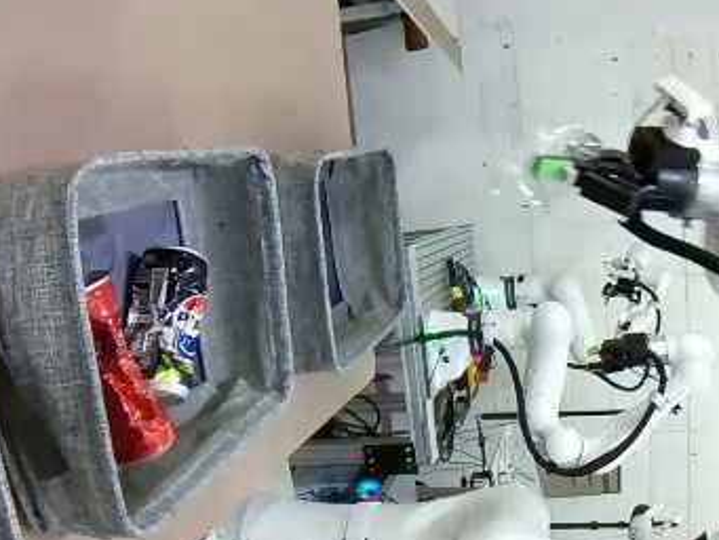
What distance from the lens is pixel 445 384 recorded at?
2.122 metres

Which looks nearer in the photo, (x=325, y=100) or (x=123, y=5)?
(x=123, y=5)

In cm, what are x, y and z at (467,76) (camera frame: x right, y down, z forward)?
(49.8, -92.9, 356.3)

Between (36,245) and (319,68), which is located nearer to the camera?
(36,245)

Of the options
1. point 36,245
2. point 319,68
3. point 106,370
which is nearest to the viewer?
point 36,245

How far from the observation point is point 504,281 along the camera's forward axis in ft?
8.537

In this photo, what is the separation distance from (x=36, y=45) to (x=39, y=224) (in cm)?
17.0

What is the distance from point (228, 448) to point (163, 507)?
0.312 feet

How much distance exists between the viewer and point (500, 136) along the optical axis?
3.545 meters

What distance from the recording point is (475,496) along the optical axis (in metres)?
0.940

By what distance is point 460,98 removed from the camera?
3.583m

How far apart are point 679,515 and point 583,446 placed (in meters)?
1.913

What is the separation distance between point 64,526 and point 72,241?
0.189 m

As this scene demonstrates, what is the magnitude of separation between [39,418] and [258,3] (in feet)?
1.867

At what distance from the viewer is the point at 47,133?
0.488m

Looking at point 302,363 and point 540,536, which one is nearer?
point 302,363

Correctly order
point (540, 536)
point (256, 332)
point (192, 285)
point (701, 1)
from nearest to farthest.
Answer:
point (192, 285), point (256, 332), point (540, 536), point (701, 1)

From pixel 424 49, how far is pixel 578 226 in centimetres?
112.7

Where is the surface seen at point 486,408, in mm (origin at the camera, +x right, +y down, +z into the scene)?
(452, 492, 2683)

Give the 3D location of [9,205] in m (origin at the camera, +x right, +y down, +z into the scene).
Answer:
(-0.191, -0.039, 0.389)

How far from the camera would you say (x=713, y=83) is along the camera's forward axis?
10.489ft

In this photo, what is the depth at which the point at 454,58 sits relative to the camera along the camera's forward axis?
2909 mm

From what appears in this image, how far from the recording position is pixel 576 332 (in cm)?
213.6
